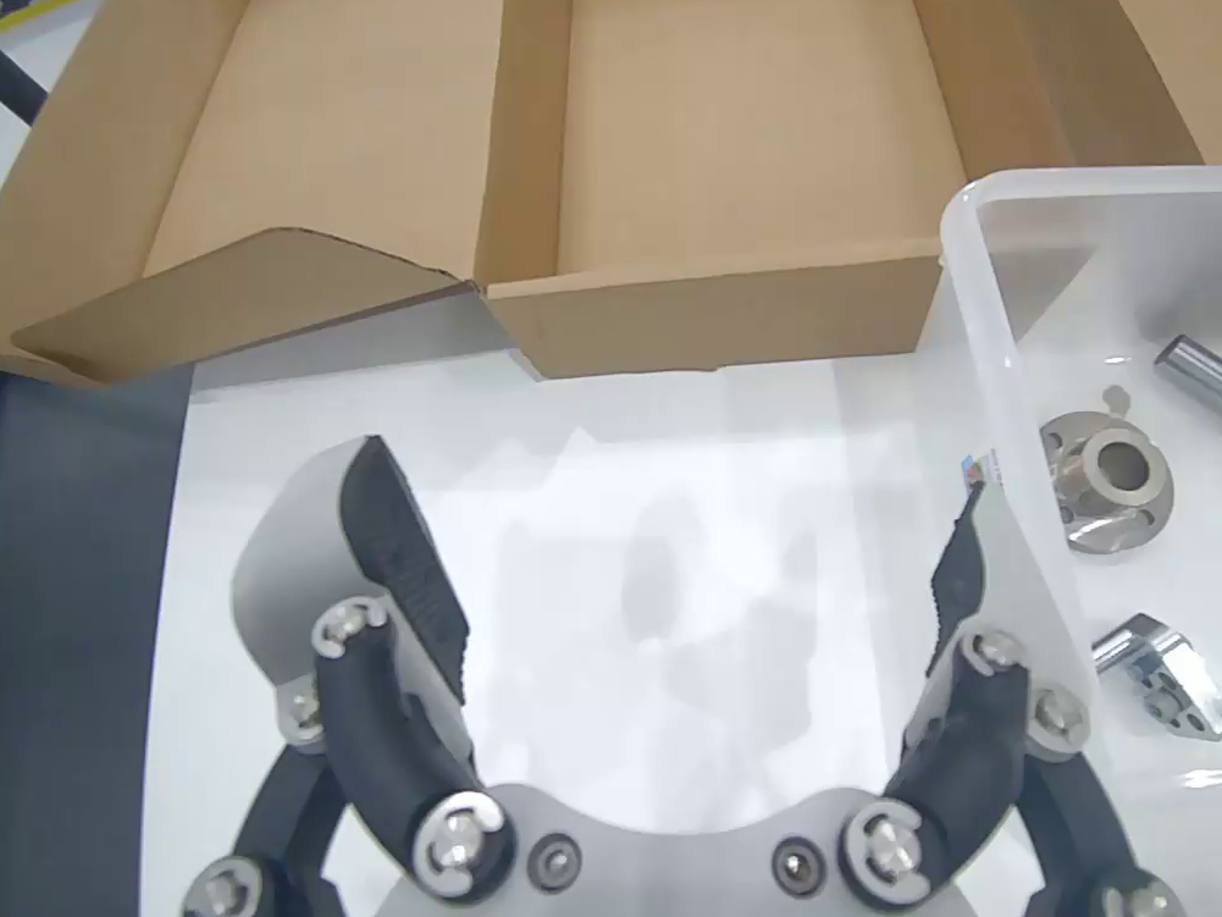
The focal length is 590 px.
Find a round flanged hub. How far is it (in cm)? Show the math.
Position in the image: (1106, 478)
Edge pixels: (1094, 412), (1129, 550)
Size in the image = sqrt((1129 - 1094)^2 + (550 - 412)^2) = 142 px
True size: about 5.3 cm
Depth = focal length * true size / size in the image = 590 * 5.3 / 142 = 22.0 cm
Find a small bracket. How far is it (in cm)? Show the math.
Position in the image: (1171, 678)
Edge pixels: (1145, 710), (1194, 650)
Size in the image = sqrt((1194 - 1145)^2 + (710 - 650)^2) = 77 px
True size: about 2.6 cm
Depth = focal length * true size / size in the image = 590 * 2.6 / 77 = 19.9 cm
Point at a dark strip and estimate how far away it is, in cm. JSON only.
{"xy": [34, 690], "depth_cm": 25.1}
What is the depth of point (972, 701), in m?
0.076
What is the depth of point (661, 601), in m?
0.219
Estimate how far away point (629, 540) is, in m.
0.228
